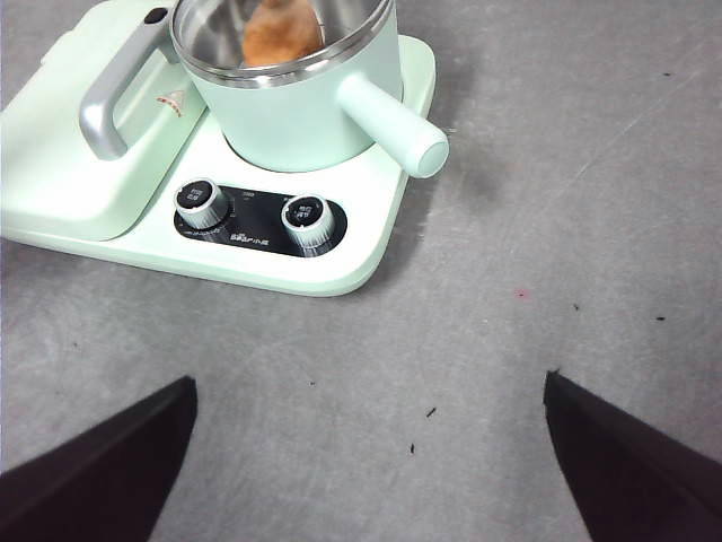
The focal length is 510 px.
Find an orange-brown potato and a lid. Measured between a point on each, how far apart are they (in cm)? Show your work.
Orange-brown potato: at (282, 33), depth ≈ 35.3 cm
Lid: at (65, 192), depth ≈ 36.9 cm
Difference in the image plane ≈ 19.2 cm
Depth difference = 36.9 − 35.3 = 1.6 cm
Straight-line distance = √(difference in the image plane² + depth difference²) = √(19.2² + 1.6²) = 19.3 cm
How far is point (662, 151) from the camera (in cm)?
41.0
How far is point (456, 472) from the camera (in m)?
0.31
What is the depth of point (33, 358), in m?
0.41
